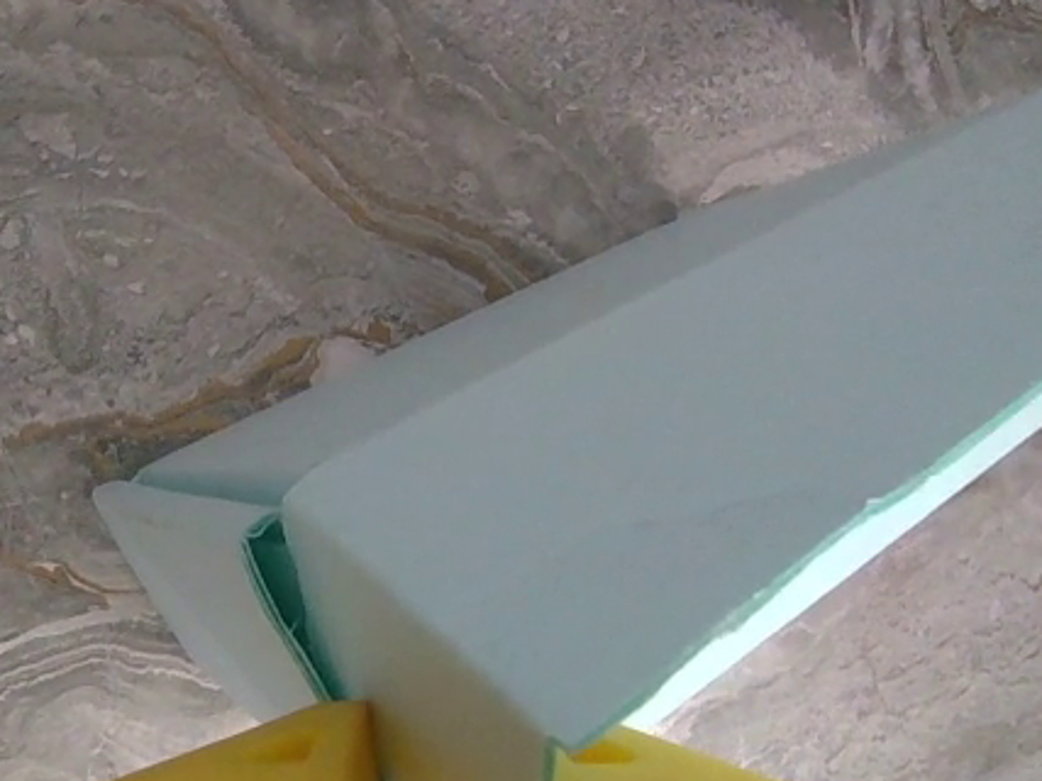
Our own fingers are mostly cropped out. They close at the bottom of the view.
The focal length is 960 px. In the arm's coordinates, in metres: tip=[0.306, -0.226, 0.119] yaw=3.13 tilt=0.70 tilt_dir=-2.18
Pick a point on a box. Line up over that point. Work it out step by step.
Box: at (728, 401)
Going straight down, the gripper lands at: (435, 759)
Offset right in the picture ≈ 0.030 m
Offset up in the picture ≈ 0.035 m
Picture right, in the arm's axes = (cos(yaw), sin(yaw)) = (cos(3.13), sin(3.13)) = (-1.000, 0.012)
Picture up, in the arm's axes = (-sin(yaw), cos(yaw)) = (-0.012, -1.000)
Move = offset right · picture right + offset up · picture up = 0.030 · (-1.000, 0.012) + 0.035 · (-0.012, -1.000) = (-0.030, -0.035) m
Goal = tip + move = (0.306, -0.226) + (-0.030, -0.035) = (0.276, -0.261) m
Length of the move = √((-0.030)² + (-0.035)²) = 0.046 m
Lined up to begin with (within 0.02 m)? 0.046 ≥ 0.02, so no
